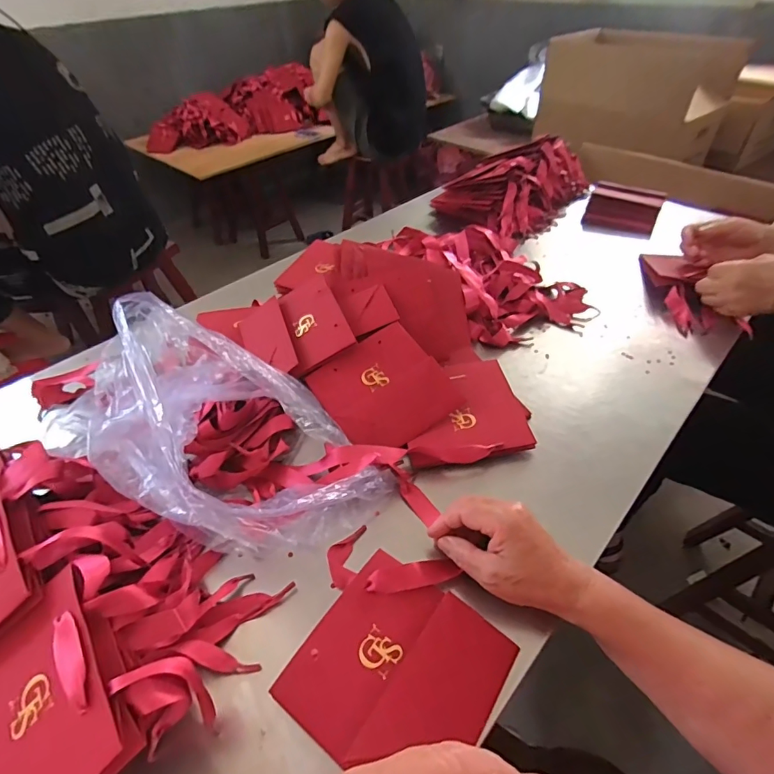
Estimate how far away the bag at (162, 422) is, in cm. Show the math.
Edges: (99, 357), (368, 517)
Physical size ≈ 30.7 cm
Size in pixels = sqrt((368 - 99)^2 + (517 - 357)^2) = 313 px
Focal length ≈ 450 px
Distance from the camera = focal length * physical size / size in pixels = 450 * 30.7 / 313 = 44.1 cm
